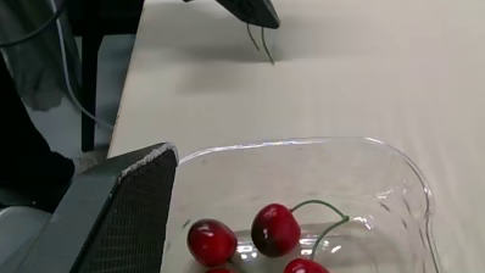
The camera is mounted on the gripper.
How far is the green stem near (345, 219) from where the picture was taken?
about 308 millimeters
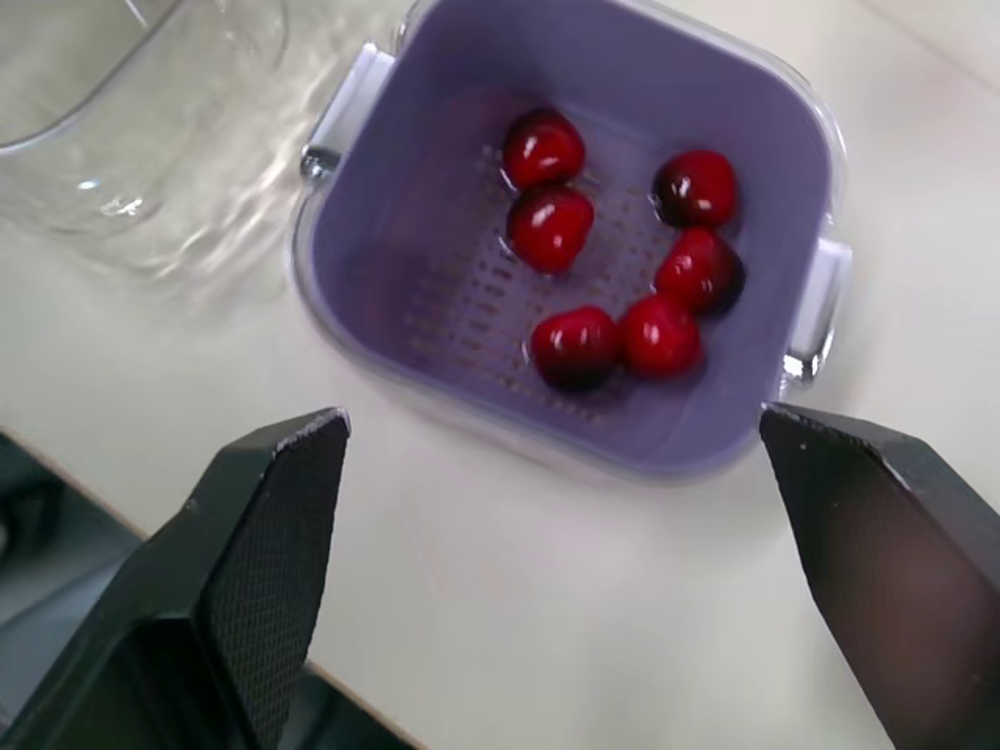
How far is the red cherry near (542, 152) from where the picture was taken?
about 225 millimeters
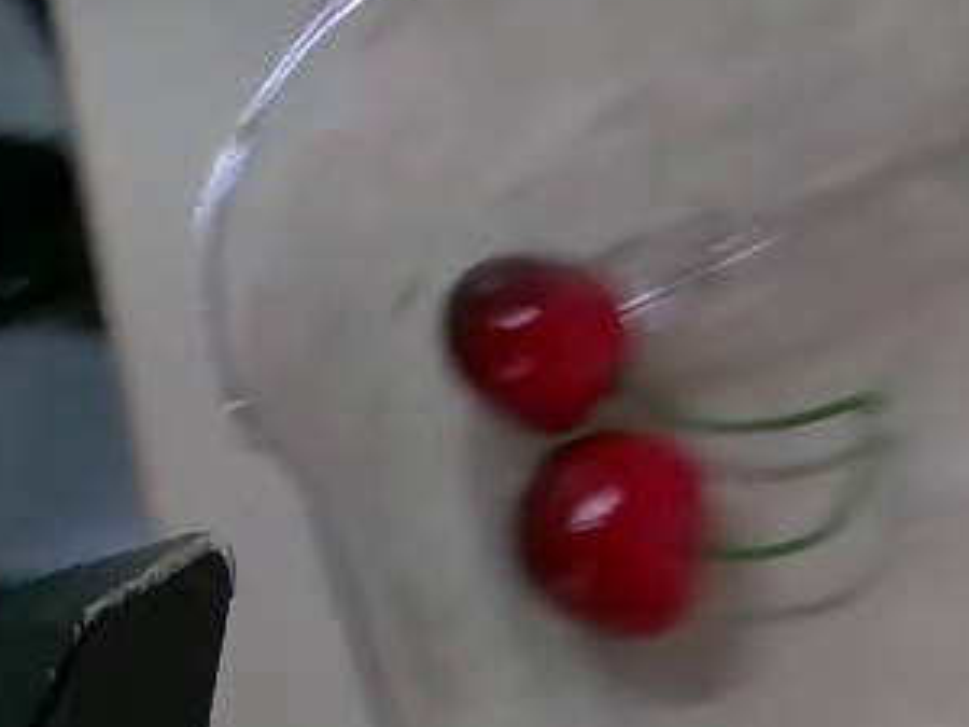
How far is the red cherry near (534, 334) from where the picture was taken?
about 192 millimeters
